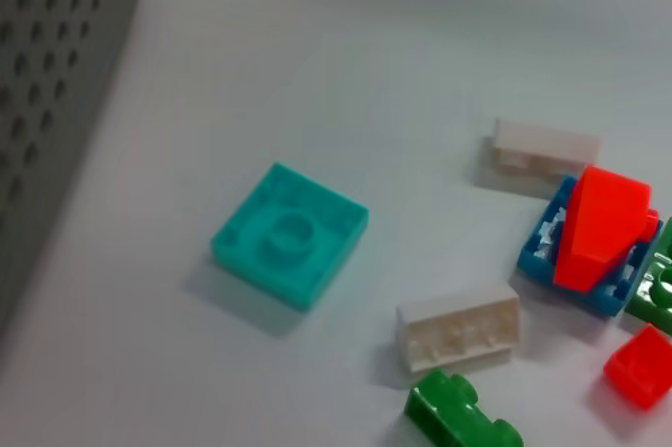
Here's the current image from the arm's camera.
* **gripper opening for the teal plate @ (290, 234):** 33 mm
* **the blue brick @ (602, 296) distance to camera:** 225 mm
